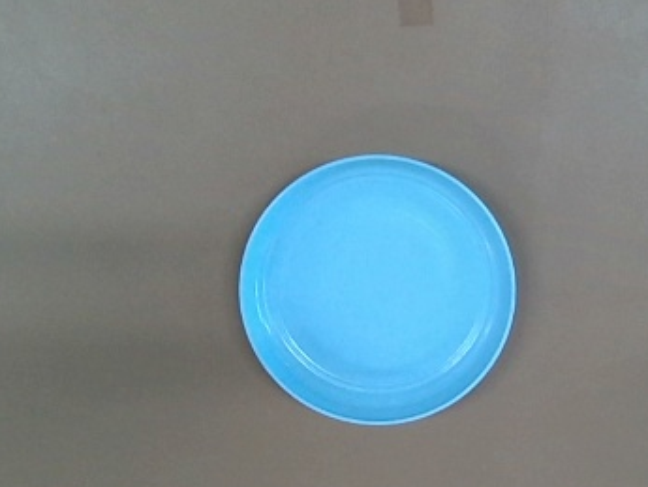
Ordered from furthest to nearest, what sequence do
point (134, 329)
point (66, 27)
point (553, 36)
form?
point (134, 329), point (66, 27), point (553, 36)

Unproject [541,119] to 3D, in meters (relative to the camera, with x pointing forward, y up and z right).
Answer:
(0.513, 0.090, 0.158)

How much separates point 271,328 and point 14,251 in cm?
20.2

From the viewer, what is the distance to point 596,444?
1.808 ft

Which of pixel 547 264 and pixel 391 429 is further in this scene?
pixel 391 429

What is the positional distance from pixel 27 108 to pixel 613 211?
0.434m

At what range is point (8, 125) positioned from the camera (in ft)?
1.821

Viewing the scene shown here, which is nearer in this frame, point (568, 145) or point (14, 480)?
point (568, 145)

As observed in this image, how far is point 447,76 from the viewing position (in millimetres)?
515

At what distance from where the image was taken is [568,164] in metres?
0.516

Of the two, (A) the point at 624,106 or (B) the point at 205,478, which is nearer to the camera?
(A) the point at 624,106

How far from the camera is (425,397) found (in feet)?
1.766

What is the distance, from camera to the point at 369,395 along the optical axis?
1.790 feet

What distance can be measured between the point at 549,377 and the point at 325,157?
0.239 m

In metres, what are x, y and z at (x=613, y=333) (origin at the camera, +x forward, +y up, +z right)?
(0.534, -0.069, 0.221)

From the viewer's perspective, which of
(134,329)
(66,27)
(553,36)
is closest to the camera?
(553,36)

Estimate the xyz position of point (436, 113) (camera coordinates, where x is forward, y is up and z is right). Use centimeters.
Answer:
(52.0, 9.3, 8.2)

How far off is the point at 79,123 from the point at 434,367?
315 mm

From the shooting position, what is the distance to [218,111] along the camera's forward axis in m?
0.537

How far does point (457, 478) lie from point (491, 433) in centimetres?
4.6

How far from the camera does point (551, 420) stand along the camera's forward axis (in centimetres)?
55.1

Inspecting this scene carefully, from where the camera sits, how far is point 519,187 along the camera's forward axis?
523mm

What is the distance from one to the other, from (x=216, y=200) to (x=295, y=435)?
0.630 ft
